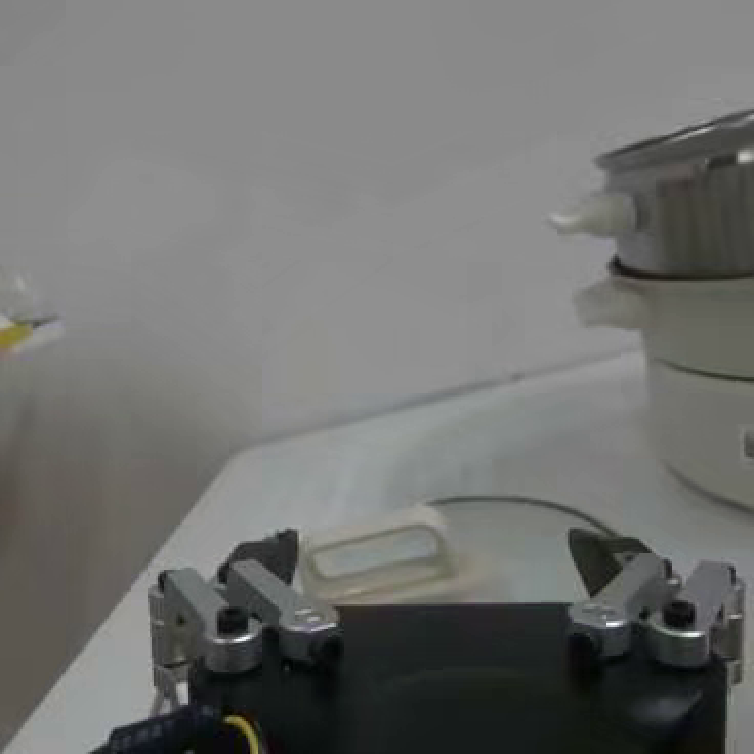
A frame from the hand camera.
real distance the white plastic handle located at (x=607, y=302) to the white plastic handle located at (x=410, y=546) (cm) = 19.8
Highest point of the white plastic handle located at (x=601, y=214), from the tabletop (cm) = 19.8
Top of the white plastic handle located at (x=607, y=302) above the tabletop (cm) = 14.0
